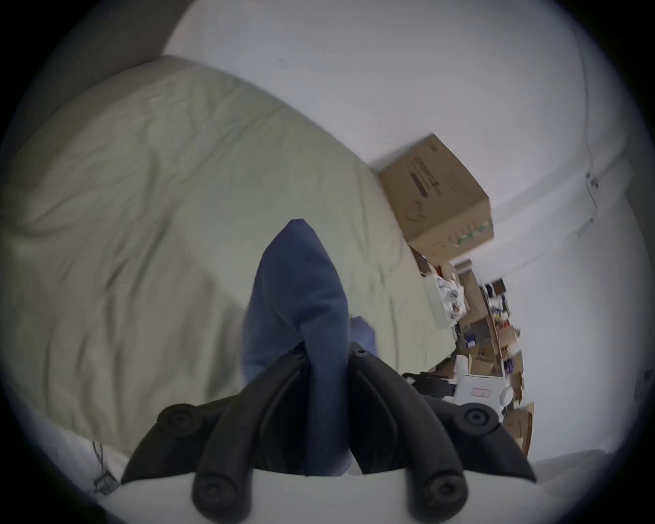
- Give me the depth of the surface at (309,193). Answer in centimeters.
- Roughly 50.6 cm.
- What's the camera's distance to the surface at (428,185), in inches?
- Roughly 36.9 in.
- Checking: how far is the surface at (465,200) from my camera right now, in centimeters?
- Roughly 76.2 cm.
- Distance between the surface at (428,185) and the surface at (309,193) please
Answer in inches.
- Roughly 31.1 in.
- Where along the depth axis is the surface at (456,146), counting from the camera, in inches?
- Roughly 40.0 in.
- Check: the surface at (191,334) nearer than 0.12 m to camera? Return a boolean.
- False
